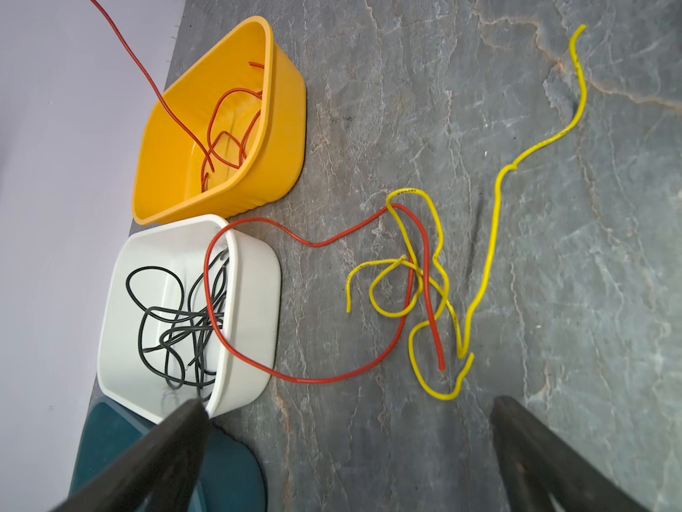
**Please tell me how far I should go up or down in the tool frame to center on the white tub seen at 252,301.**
down by 50 mm

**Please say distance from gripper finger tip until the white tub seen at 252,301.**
157 mm

